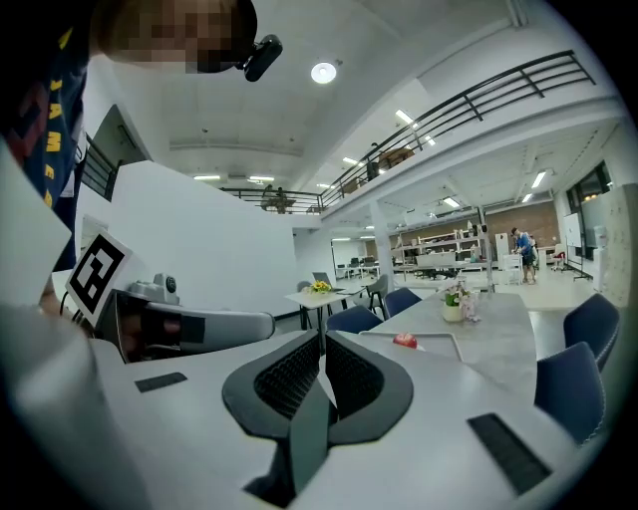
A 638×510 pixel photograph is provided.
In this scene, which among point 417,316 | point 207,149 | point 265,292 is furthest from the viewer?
point 207,149

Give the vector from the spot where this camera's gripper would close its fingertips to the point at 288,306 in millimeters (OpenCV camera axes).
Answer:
(-623, 906, 2797)

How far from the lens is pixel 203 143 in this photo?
11.299 feet

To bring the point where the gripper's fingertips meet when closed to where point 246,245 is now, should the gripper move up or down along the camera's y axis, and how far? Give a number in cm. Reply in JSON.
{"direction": "up", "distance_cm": 27.6}

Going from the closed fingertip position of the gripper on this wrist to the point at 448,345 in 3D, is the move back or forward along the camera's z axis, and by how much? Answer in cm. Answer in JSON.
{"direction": "forward", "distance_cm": 27.2}

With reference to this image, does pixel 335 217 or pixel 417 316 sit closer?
pixel 417 316

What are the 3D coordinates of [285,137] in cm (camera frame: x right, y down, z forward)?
(-115.1, -404.5, 417.2)

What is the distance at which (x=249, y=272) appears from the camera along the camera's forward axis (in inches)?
93.78

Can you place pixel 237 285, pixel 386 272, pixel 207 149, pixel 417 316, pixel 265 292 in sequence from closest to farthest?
pixel 417 316 < pixel 237 285 < pixel 265 292 < pixel 386 272 < pixel 207 149

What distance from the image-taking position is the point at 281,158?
4927mm

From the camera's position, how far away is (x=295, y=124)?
3.692 metres

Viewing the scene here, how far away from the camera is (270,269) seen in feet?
8.915

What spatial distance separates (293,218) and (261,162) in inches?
109.44

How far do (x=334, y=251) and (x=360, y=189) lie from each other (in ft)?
9.792

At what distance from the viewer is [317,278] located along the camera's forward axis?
5.523ft

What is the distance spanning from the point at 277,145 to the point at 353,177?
9.677ft

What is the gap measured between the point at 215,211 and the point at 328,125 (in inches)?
162.84

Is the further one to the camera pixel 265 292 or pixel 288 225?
pixel 288 225

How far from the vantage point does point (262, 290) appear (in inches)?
99.13

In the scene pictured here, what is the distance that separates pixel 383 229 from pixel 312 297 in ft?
8.165

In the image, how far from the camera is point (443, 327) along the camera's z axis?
517 mm

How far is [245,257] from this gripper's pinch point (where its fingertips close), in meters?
2.580

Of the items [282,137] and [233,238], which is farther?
[282,137]

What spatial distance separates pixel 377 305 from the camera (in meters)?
1.863

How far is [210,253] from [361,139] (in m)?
5.137

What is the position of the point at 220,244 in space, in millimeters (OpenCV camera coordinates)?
(-1529, -217, 2068)

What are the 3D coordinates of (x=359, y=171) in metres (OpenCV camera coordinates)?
(1.104, -2.439, 3.805)
